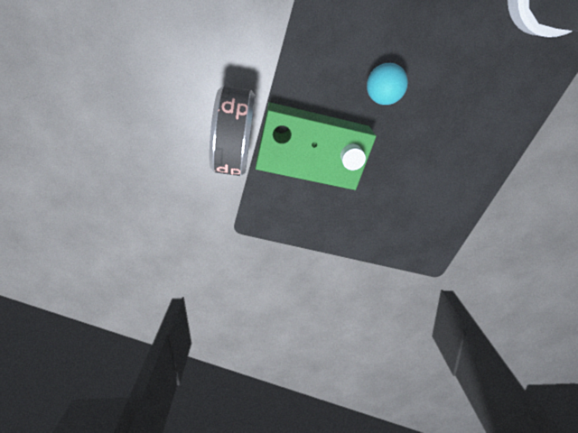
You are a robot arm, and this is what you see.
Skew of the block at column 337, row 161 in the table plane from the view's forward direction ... 72°
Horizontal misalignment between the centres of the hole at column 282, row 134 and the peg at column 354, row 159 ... 78 mm
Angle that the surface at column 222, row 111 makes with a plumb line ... 48°
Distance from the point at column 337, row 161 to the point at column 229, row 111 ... 132 mm
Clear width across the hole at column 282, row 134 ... 20 mm
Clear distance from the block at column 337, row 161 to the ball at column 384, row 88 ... 30 mm
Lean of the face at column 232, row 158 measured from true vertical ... 75°
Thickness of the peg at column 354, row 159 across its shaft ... 23 mm
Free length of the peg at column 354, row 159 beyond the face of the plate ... 15 mm
